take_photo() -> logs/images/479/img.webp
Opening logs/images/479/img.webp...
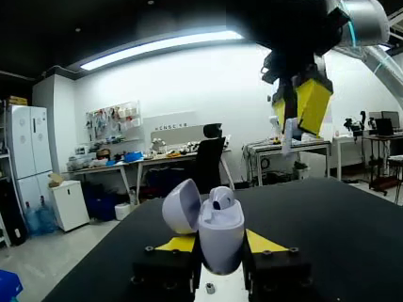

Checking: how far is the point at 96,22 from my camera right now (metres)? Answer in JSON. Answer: {"estimate_m": 2.6}
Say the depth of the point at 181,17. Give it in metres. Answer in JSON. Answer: {"estimate_m": 2.6}
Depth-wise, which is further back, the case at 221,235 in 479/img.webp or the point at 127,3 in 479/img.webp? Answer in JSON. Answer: {"estimate": "point at 127,3 in 479/img.webp"}
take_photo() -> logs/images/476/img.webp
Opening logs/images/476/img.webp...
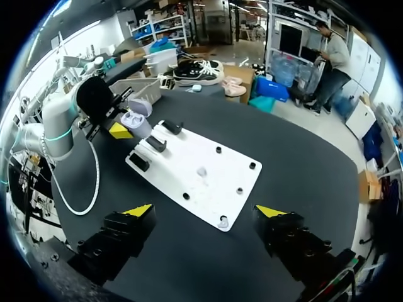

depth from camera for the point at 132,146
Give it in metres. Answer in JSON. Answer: {"estimate_m": 0.3}
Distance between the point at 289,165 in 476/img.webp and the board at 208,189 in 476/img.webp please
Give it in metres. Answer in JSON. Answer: {"estimate_m": 0.2}
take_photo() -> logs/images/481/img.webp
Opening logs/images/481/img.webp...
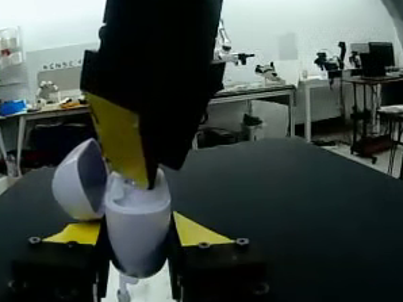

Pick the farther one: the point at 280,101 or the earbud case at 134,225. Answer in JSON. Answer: {"estimate": "point at 280,101"}
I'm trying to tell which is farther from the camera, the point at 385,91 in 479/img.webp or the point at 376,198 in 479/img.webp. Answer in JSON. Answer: {"estimate": "point at 385,91 in 479/img.webp"}
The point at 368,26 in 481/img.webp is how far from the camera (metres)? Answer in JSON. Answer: {"estimate_m": 3.4}
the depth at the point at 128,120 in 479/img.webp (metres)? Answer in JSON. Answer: {"estimate_m": 3.2}
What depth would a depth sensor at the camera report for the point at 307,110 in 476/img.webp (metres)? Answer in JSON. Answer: {"estimate_m": 1.5}
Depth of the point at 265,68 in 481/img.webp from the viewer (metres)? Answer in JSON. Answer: {"estimate_m": 2.5}
